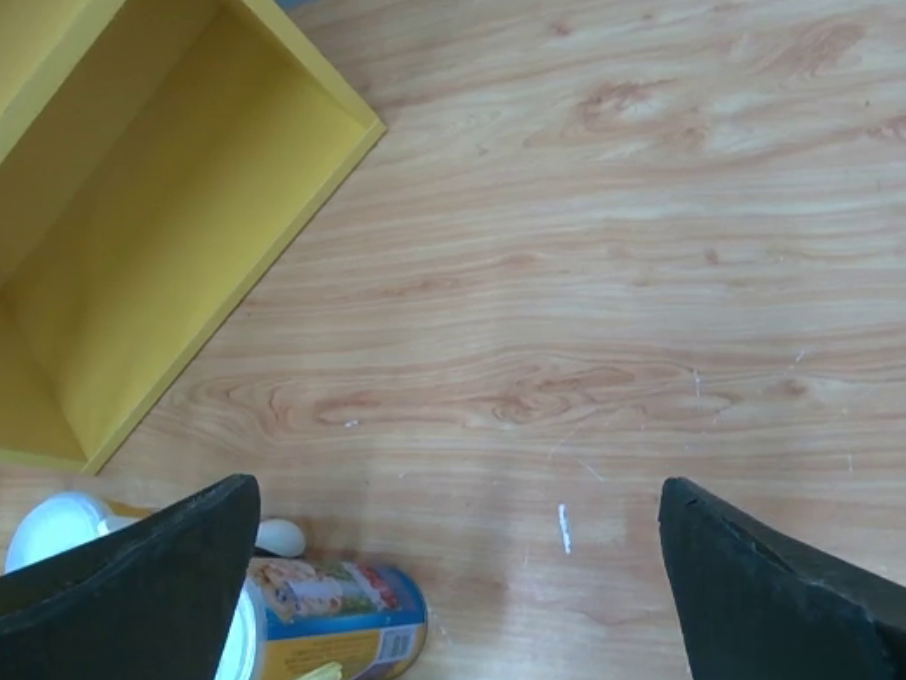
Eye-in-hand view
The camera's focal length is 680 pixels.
In which lateral direction, left or right, does the blue-and-yellow can at 326,621 sit relative to the gripper? left
